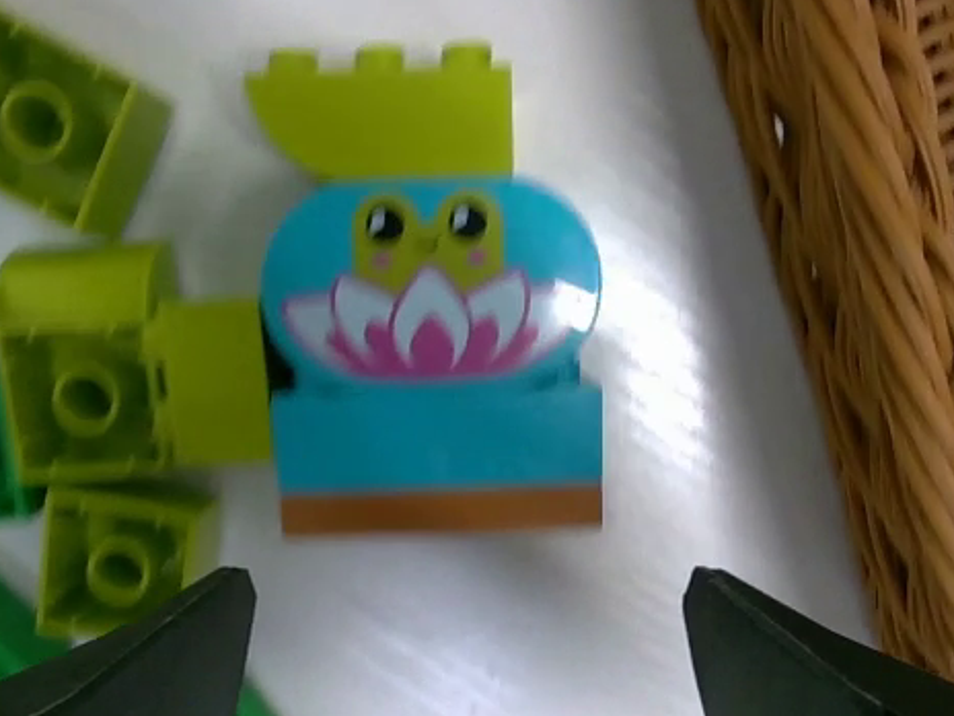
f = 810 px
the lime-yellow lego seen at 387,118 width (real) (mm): 24
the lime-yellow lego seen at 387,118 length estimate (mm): 45
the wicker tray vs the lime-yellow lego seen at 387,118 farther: lime-yellow lego
